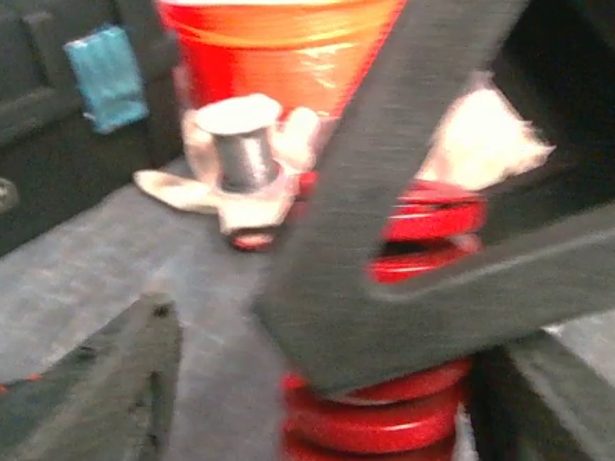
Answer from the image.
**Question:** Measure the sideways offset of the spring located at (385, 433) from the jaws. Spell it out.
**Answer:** right by nine millimetres

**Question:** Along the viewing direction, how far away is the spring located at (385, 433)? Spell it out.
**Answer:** seventy-eight millimetres

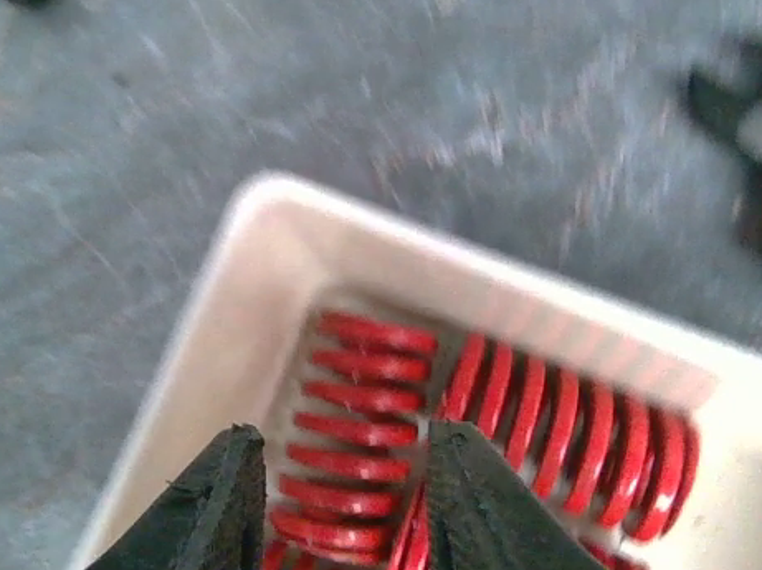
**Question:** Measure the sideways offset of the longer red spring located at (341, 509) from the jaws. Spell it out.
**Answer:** left by three millimetres

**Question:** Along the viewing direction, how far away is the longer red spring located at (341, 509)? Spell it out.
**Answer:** one hundred forty-one millimetres

